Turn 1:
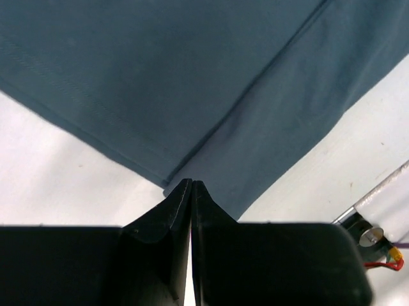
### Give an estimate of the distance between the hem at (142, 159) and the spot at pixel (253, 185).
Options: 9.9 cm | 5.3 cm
9.9 cm

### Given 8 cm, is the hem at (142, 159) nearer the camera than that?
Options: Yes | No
No

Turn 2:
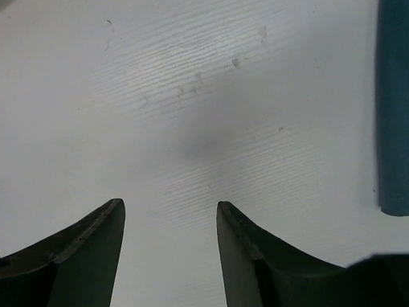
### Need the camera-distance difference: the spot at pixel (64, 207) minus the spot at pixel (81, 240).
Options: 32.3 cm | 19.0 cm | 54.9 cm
19.0 cm

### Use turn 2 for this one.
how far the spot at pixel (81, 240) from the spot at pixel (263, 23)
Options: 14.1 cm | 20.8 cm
20.8 cm

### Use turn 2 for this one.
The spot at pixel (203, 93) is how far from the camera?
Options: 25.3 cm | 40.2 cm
25.3 cm

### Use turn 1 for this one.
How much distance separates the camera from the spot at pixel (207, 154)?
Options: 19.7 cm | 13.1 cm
19.7 cm

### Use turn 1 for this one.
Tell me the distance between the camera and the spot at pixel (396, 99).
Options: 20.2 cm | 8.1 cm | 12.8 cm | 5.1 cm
20.2 cm

